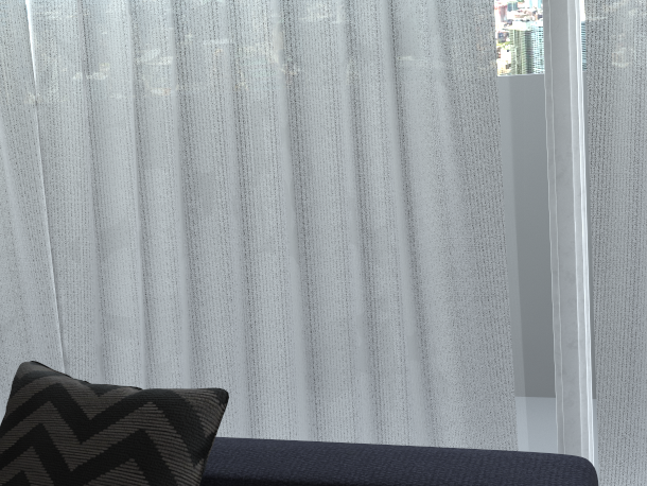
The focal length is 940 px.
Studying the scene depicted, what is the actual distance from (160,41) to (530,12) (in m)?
0.85

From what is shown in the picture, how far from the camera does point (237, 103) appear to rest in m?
2.11

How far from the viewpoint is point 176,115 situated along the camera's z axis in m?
2.16

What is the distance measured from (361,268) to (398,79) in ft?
1.42

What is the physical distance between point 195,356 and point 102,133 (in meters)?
0.57

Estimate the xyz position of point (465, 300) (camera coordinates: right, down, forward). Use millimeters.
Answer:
(313, 127, 2065)

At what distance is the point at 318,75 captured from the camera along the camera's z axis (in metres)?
2.07

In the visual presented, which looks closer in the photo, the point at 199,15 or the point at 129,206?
the point at 199,15

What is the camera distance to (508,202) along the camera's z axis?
2.09 metres

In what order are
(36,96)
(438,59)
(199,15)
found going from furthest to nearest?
(36,96) → (199,15) → (438,59)

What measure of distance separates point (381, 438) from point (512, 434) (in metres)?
0.30

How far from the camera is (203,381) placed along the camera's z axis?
225cm

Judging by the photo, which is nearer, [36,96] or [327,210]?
[327,210]

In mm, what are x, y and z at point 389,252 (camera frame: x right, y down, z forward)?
(150, 20, 2108)

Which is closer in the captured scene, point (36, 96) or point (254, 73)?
point (254, 73)

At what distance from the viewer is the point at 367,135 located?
205cm

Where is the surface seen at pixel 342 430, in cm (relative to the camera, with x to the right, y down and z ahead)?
(4, 44, 220)

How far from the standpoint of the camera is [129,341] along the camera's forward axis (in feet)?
7.66

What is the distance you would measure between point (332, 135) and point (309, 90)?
12 cm

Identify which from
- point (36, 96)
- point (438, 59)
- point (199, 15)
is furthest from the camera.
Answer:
point (36, 96)

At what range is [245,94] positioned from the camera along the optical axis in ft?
6.92

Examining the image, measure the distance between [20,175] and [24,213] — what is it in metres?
0.10

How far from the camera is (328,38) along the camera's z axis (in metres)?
2.07
